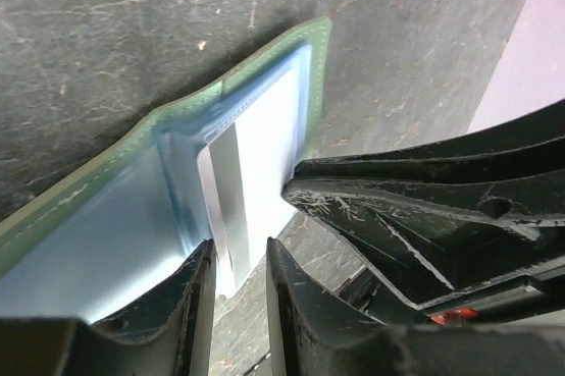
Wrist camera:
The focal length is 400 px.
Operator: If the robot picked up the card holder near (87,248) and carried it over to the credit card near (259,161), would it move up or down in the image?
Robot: Up.
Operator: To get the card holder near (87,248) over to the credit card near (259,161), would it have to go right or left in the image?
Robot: Right.
